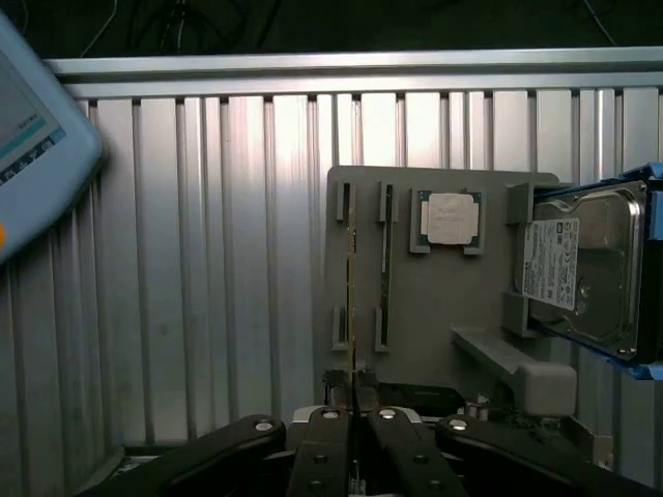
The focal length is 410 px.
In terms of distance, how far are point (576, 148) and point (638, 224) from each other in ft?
0.597

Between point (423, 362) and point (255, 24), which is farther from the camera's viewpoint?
point (255, 24)

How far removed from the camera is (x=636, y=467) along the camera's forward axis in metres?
0.380

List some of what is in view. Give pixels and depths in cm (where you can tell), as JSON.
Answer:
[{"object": "drive", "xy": [580, 268], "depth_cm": 26.1}, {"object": "CPU", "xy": [451, 217], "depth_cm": 34.8}, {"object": "ram", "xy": [352, 300]}]

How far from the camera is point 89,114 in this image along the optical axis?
1.217ft

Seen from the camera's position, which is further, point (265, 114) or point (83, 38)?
point (83, 38)

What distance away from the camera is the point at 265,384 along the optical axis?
1.221 ft

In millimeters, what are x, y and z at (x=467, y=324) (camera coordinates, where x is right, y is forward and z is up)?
(123, 363, -63)

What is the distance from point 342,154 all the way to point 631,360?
259 millimetres

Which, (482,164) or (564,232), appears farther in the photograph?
(482,164)

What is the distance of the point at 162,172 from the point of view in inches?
14.52

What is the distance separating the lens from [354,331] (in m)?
0.363

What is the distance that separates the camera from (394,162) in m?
0.367

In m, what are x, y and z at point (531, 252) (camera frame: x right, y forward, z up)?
(0.162, 0.326, 0.001)

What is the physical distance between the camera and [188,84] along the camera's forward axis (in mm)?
366

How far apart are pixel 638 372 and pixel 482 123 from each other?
0.237 metres

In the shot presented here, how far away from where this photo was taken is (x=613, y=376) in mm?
378

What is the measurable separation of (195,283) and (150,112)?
16.0 centimetres
